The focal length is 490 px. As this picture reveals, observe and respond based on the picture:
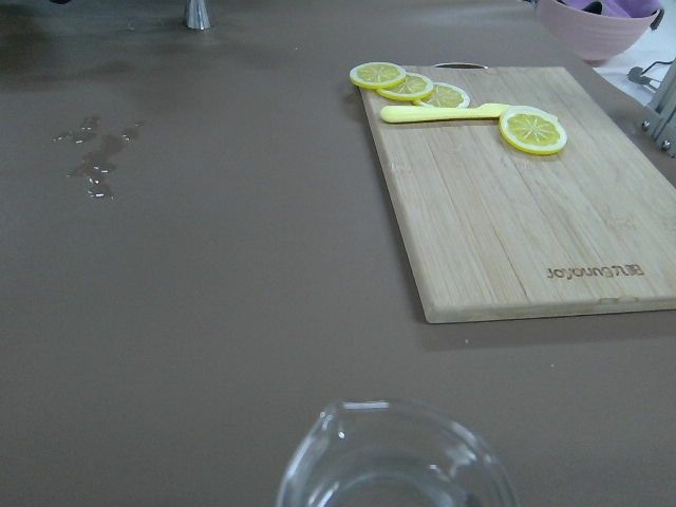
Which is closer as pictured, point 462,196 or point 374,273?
point 374,273

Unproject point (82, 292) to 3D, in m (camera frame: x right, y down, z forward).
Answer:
(-0.164, 0.026, 0.313)

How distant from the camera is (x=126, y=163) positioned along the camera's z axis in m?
0.409

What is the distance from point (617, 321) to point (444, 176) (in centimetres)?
16.3

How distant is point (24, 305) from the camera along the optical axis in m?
0.302

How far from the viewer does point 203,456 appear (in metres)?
0.247

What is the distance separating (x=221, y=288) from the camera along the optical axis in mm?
322

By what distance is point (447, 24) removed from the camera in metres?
0.670

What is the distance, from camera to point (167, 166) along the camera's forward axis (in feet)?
1.344

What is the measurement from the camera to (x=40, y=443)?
245 mm

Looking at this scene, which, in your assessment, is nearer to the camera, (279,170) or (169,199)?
(169,199)

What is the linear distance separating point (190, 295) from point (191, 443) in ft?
0.324

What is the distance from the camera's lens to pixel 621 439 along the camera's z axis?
10.54 inches

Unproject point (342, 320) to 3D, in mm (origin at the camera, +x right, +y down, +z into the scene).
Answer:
(2, 44, 311)

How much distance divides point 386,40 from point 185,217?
391 millimetres

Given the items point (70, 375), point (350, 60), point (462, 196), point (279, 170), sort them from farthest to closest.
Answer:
point (350, 60), point (279, 170), point (462, 196), point (70, 375)

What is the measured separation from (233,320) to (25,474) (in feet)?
0.422

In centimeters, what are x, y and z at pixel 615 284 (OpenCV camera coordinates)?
(18.4, 2.2, 32.4)

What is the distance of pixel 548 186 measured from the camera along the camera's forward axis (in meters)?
0.396

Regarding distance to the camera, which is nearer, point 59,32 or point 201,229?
point 201,229

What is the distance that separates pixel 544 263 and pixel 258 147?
0.846 feet

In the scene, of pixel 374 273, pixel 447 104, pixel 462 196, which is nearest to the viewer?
pixel 374 273

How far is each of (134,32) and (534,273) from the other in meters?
0.537
